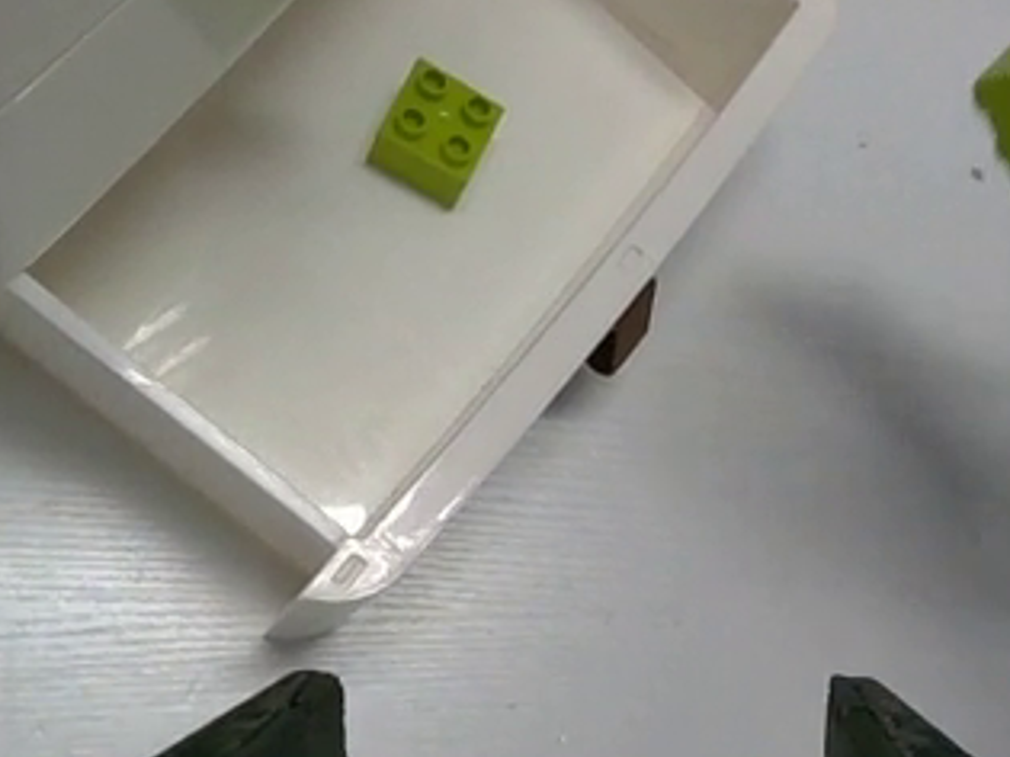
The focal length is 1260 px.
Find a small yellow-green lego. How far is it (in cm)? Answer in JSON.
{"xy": [431, 145], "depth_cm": 40.6}
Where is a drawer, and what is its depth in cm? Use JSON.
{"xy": [331, 348], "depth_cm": 40.1}
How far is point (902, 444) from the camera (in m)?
0.479
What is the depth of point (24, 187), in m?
0.271
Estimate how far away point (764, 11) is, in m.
0.412
